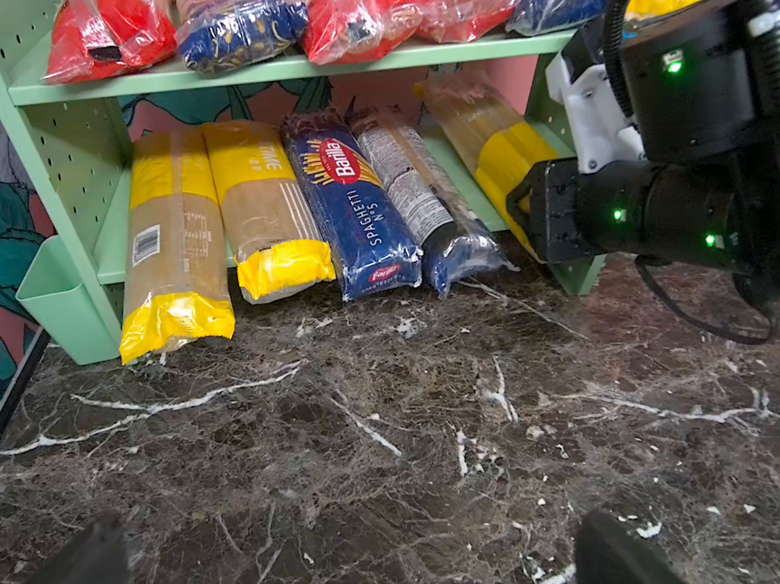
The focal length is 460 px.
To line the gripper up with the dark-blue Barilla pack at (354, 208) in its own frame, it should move 10 mm to the right and 34 mm down.
